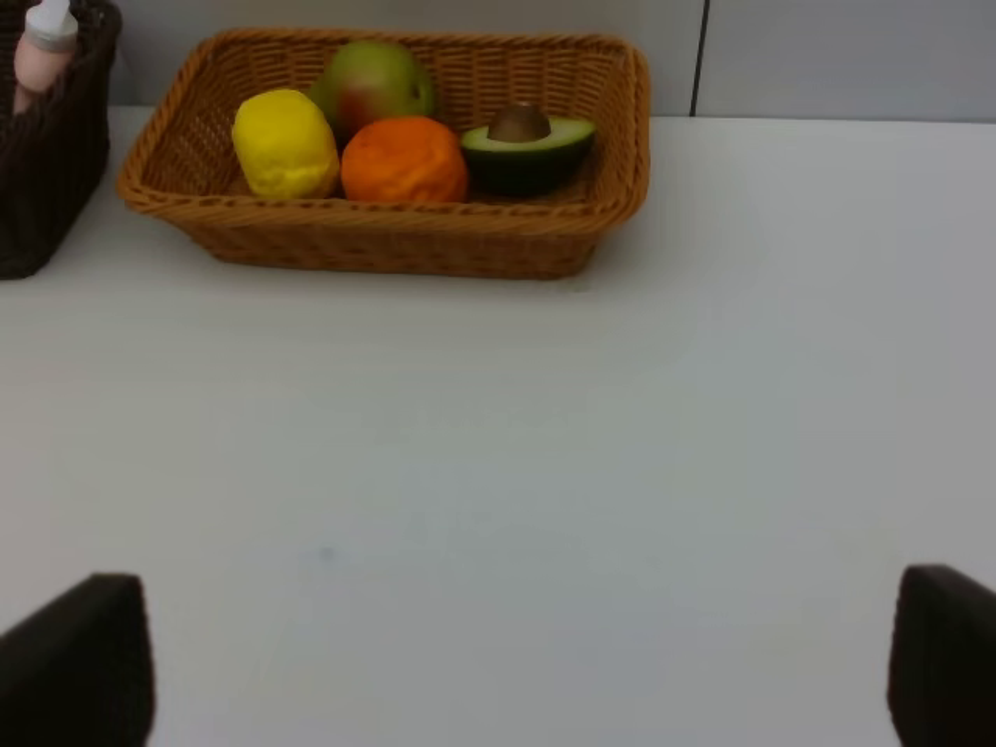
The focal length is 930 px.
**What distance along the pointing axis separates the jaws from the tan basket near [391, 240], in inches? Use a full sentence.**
The along-axis distance from the fingertips to the tan basket near [391, 240] works out to 16.6 in.

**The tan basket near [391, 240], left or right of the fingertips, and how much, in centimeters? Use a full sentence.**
The lateral shift required before the jaws line up with the tan basket near [391, 240] is 6.3 cm left.

